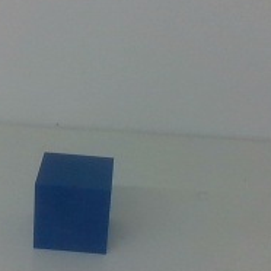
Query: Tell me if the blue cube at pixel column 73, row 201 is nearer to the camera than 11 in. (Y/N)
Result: N
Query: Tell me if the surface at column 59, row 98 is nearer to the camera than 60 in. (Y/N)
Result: Y
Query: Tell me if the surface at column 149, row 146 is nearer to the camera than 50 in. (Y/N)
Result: Y
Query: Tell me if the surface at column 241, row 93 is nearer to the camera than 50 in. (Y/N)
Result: Y
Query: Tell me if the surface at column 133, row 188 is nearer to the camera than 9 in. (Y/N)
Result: N
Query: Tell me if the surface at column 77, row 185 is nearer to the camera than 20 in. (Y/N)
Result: Y
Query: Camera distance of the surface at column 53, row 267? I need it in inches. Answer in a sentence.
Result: The surface at column 53, row 267 sits about 17.2 in away.
